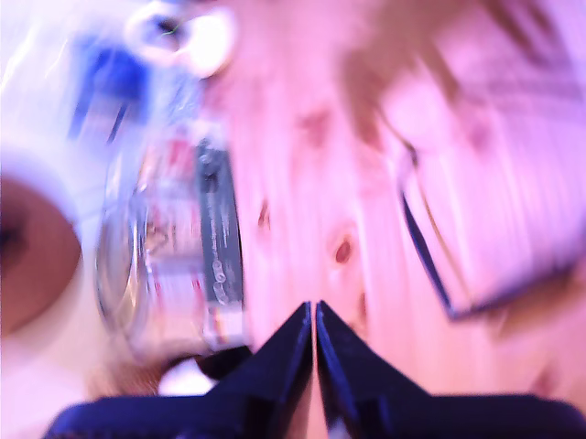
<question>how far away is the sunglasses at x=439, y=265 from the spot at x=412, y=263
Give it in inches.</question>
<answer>0.9 in</answer>
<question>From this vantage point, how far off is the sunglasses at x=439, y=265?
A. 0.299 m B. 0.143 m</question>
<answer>A</answer>
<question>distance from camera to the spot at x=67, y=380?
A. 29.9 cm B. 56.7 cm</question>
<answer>B</answer>
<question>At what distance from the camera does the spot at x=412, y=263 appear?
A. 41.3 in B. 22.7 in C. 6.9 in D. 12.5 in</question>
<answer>D</answer>
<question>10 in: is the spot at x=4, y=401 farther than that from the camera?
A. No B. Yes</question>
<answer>B</answer>
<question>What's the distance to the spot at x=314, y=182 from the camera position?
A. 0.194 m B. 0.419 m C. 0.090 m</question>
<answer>B</answer>
